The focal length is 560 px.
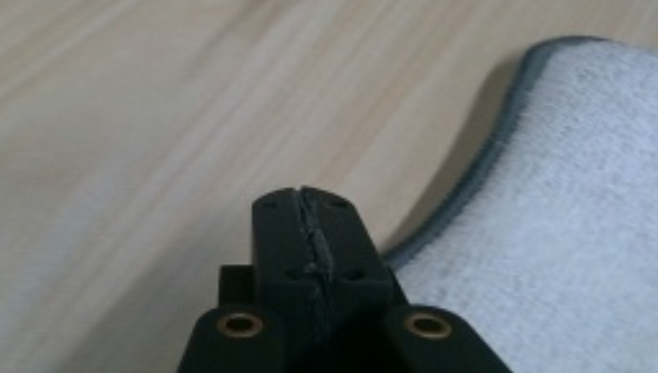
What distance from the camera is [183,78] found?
0.471ft

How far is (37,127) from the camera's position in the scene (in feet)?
0.415

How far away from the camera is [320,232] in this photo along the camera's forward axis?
9.2 centimetres

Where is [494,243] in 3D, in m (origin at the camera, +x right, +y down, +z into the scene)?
(0.041, 0.014, 0.146)

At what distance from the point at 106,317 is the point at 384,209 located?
0.071 metres

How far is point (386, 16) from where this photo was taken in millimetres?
172

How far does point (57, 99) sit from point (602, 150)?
145 mm

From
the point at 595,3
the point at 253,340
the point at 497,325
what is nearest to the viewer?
the point at 253,340

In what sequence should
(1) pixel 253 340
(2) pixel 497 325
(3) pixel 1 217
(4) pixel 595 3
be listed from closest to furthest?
(1) pixel 253 340, (3) pixel 1 217, (2) pixel 497 325, (4) pixel 595 3

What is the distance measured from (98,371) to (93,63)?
7.8 centimetres

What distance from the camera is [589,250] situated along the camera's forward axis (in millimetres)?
150

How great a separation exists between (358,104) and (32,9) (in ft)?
0.300

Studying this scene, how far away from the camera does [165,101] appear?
13.9 cm

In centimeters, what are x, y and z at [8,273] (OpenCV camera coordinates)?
(-6.8, 1.9, 11.1)

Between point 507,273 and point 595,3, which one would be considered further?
point 595,3

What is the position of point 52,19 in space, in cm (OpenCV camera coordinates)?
(-7.3, -4.5, 14.1)

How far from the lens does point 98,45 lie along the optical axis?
0.141 metres

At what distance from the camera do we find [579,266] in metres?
0.147

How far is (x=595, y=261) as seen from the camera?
0.149m

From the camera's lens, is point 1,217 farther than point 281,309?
Yes

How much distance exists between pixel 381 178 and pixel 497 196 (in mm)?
31

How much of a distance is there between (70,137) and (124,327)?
4.8cm

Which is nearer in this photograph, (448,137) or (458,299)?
(458,299)
